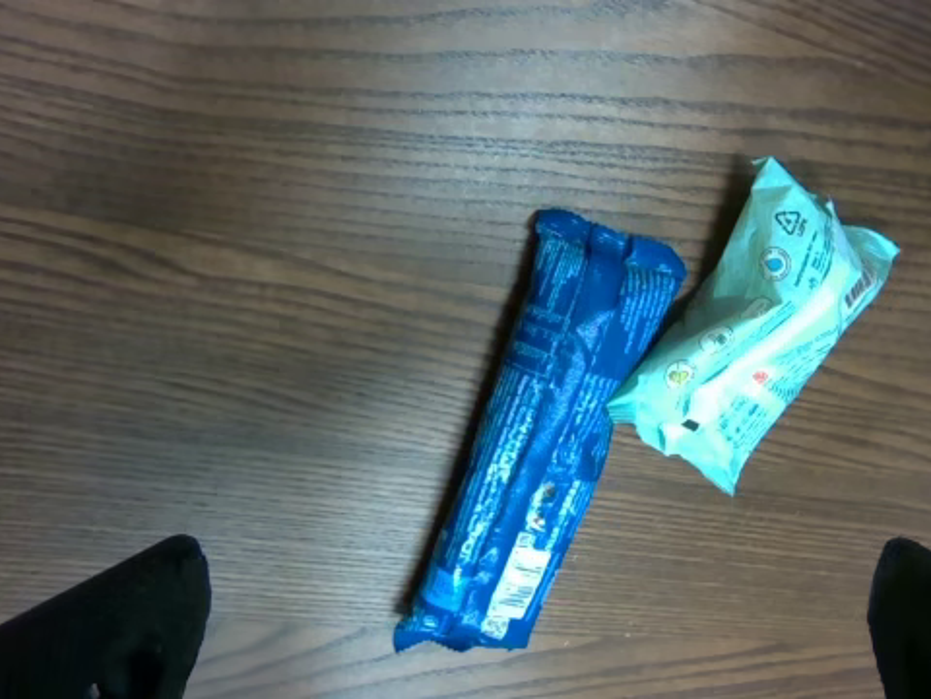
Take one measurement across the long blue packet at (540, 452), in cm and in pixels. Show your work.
Actual size ≈ 18.4 cm
Edges: (474, 645), (616, 232)
Apparent size = sqrt((616 - 474)^2 + (645 - 232)^2) = 437 px
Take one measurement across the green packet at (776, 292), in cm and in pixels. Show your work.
Actual size ≈ 11.3 cm
Edges: (677, 452), (831, 205)
Apparent size = sqrt((831 - 677)^2 + (452 - 205)^2) = 291 px
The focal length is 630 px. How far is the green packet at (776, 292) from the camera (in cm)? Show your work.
Depth = focal length * actual size / apparent size = 630 * 11.3 / 291 = 24.5 cm
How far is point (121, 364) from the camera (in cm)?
22.8
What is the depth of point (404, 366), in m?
0.25
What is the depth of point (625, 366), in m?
0.24
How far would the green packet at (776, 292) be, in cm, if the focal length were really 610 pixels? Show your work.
Depth = focal length * actual size / apparent size = 610 * 11.3 / 291 = 23.7 cm
